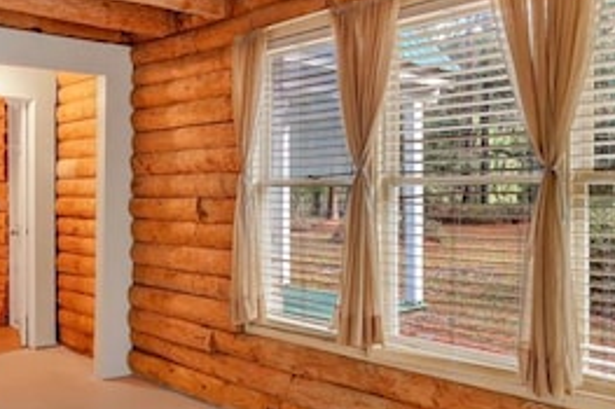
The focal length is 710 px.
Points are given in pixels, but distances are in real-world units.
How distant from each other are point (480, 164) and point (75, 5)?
2.95 metres

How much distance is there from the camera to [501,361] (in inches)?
121

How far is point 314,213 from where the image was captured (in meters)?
4.07

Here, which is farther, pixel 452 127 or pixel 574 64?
pixel 452 127

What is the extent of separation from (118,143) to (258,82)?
161 centimetres

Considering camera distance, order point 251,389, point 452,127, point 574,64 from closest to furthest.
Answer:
point 574,64 → point 452,127 → point 251,389

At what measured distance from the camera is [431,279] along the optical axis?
339 cm

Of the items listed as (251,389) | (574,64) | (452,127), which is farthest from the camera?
(251,389)

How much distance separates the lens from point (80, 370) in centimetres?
571

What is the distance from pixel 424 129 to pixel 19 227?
16.0ft

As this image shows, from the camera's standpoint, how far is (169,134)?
5.13 m

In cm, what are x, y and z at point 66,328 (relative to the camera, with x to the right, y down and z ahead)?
(-216, 112, 660)

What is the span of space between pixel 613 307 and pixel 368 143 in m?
1.42

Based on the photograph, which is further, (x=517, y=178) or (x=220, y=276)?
(x=220, y=276)

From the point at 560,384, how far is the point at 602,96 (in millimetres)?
1131

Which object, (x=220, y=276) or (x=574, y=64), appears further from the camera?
(x=220, y=276)

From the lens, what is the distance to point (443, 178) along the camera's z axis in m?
3.30

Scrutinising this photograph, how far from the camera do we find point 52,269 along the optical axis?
6695mm

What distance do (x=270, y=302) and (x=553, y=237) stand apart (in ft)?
6.70

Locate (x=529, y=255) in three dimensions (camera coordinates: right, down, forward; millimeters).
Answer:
(905, 208, 2838)

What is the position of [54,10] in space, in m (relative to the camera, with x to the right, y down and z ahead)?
(-1.58, -1.23, 4.60)

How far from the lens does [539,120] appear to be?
2.78 m

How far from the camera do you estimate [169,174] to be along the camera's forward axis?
5.11 metres
